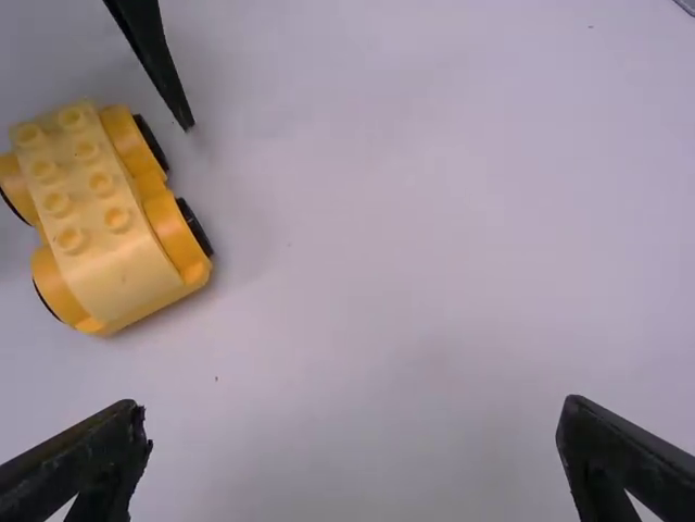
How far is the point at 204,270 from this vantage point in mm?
166

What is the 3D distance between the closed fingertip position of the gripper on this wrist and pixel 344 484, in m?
0.076

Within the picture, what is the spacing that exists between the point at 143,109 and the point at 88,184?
80 millimetres

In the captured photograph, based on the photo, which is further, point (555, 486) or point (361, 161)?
point (361, 161)

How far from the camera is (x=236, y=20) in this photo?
235mm

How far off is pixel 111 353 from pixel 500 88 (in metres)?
0.225

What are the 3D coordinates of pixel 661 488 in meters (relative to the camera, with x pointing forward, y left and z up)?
(0.064, -0.047, -0.034)

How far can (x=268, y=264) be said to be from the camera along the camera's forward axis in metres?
0.185

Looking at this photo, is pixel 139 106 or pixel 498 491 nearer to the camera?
pixel 498 491

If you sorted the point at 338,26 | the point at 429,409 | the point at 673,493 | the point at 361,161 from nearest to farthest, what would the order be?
the point at 673,493 → the point at 429,409 → the point at 361,161 → the point at 338,26

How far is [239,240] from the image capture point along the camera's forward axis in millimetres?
189

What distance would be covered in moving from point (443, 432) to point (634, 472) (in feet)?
0.325

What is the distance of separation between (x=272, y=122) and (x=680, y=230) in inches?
7.98

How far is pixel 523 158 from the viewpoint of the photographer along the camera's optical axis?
0.688ft

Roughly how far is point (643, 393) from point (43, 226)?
0.777 ft

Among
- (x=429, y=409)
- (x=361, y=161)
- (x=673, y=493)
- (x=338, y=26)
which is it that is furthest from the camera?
(x=338, y=26)

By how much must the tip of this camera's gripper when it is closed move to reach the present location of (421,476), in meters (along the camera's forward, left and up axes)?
(0.063, -0.026, -0.044)

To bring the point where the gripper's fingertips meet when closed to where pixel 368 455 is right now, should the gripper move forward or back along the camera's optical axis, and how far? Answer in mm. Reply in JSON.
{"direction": "forward", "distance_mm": 65}

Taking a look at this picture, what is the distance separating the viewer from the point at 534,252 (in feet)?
0.629

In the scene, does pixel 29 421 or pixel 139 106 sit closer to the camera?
pixel 29 421

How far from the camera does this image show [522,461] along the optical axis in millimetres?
161

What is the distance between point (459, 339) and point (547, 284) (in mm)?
48

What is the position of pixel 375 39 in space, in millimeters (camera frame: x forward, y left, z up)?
(234, -15, 125)

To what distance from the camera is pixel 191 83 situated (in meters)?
0.219

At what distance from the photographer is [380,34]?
0.236 meters

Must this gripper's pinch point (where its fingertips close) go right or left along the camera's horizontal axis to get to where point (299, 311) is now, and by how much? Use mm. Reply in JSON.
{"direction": "left", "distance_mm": 21}

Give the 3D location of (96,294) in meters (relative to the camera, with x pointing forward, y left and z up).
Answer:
(0.144, 0.086, -0.010)
